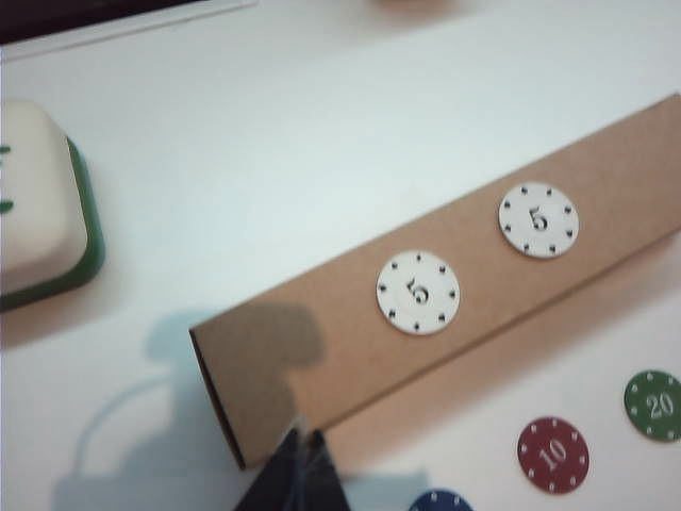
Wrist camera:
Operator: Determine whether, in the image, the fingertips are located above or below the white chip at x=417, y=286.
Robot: below
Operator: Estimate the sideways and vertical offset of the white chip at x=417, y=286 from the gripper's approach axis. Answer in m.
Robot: 0.040 m to the right and 0.041 m down
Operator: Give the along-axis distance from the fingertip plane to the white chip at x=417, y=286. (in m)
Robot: 0.124 m
